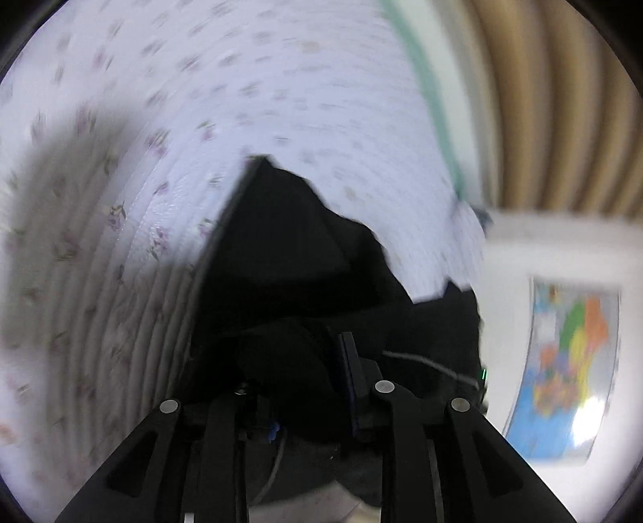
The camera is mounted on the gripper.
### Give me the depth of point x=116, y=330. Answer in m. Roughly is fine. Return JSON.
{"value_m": 0.10}

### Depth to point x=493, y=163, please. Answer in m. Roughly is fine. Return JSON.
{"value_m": 0.68}

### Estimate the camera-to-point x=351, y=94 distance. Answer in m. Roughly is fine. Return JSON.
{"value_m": 0.32}

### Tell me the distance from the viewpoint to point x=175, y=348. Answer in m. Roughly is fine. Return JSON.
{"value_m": 0.13}

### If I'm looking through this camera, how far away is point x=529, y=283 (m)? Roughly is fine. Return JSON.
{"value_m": 0.89}

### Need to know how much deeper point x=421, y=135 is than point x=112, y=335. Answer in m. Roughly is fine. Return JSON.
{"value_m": 0.46}

